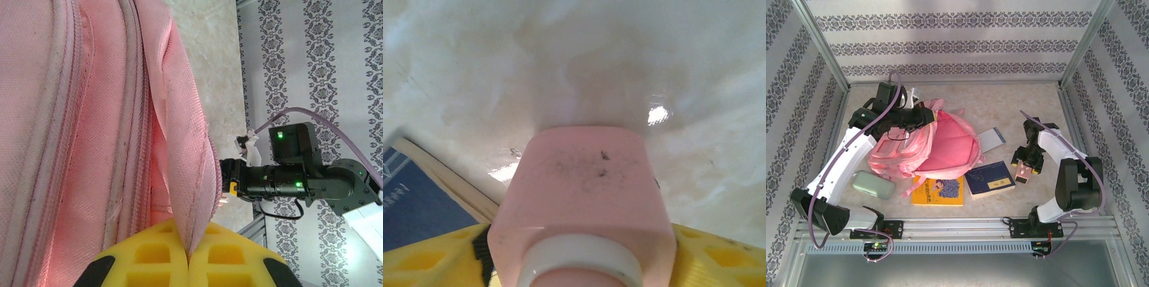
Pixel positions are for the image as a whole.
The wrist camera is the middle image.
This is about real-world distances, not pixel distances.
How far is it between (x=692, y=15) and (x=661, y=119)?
0.147 ft

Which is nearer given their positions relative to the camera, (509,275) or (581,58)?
(509,275)

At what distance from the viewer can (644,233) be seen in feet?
0.203

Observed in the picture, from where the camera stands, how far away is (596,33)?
95 millimetres

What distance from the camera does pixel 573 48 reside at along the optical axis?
98 millimetres

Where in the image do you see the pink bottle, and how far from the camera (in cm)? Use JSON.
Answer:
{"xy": [580, 192], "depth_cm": 7.1}

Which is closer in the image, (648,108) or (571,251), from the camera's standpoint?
(571,251)

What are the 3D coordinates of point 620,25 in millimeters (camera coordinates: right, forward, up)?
(18, 93, 48)

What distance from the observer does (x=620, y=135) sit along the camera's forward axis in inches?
3.96

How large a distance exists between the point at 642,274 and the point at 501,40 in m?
0.099

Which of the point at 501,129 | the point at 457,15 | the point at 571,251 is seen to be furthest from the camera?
the point at 501,129

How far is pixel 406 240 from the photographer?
0.137m

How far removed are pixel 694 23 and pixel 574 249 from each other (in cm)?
9.5

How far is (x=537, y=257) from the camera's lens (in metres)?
0.060

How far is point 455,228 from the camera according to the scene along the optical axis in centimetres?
12.9

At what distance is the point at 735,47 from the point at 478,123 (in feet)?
0.394

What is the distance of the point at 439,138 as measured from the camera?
0.392 ft

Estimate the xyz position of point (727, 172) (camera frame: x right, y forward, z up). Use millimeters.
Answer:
(86, 131, -15)
